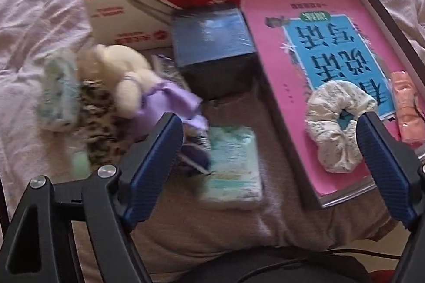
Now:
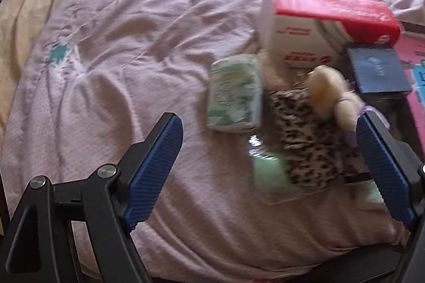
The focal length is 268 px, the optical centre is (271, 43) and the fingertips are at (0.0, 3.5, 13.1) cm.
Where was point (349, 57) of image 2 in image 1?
[172, 27]
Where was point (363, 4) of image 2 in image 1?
out of view
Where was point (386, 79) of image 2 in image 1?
[215, 44]
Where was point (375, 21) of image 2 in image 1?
out of view
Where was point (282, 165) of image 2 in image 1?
[88, 162]
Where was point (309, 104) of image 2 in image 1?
[108, 91]
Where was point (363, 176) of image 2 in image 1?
[193, 169]
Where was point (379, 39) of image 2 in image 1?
out of view
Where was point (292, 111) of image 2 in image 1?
[93, 101]
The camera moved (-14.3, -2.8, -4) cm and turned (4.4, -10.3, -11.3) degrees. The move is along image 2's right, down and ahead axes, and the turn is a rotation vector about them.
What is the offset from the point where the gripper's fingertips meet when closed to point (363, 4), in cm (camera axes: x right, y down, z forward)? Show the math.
Match in image 1: out of view, so can't triangulate
Estimated depth ≈ 34.6 cm
Right of the camera ≈ 12.6 cm
Down from the camera ≈ -5.4 cm
From the fingertips = (right, down, depth) − fingertips = (12.6, -5.4, 34.6) − (0.0, 3.5, 13.1) = (12.6, -8.9, 21.5) cm
Would the fingertips close on that exact spot? no
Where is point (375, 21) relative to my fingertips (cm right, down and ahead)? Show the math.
Match in image 1: out of view, so can't triangulate
Estimated depth ≈ 32.5 cm
Right of the camera ≈ 13.3 cm
Down from the camera ≈ -2.9 cm
From the fingertips = (right, down, depth) − fingertips = (13.3, -2.9, 32.5) − (0.0, 3.5, 13.1) = (13.3, -6.4, 19.4) cm
Would the fingertips close on that exact spot? no
